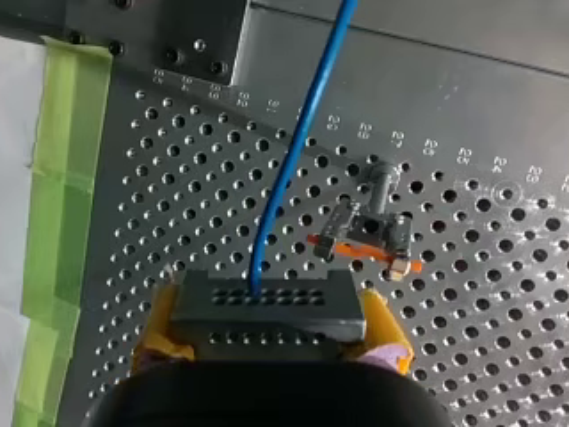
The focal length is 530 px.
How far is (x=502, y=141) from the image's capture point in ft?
1.05

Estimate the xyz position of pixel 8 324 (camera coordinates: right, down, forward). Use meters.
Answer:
(-0.227, 0.091, 0.430)

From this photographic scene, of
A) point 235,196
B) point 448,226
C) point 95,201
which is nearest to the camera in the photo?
point 448,226

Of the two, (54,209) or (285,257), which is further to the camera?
(54,209)

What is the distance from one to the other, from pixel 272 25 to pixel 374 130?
3.51 inches

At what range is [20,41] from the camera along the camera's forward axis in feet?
1.22

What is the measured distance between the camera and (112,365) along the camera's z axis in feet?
1.38

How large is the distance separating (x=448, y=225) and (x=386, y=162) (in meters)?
0.05

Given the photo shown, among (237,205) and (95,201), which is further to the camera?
(95,201)

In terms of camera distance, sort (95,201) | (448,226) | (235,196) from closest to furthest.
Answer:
(448,226)
(235,196)
(95,201)

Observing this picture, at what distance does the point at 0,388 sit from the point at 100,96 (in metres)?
0.27

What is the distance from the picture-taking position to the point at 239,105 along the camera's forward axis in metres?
0.35

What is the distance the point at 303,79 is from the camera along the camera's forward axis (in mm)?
335

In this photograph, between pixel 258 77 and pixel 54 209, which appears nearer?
pixel 258 77

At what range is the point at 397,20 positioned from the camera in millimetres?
316

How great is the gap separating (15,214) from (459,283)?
0.33 meters

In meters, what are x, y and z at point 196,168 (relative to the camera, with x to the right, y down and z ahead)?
(-0.060, -0.031, 0.363)

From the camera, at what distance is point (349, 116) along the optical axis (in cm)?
33.4

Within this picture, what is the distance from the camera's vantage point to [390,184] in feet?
1.08

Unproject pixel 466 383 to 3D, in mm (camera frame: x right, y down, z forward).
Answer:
(120, 112, 356)

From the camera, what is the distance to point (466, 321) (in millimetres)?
347

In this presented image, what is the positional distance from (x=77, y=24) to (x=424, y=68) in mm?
227

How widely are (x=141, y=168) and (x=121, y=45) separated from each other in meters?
0.08
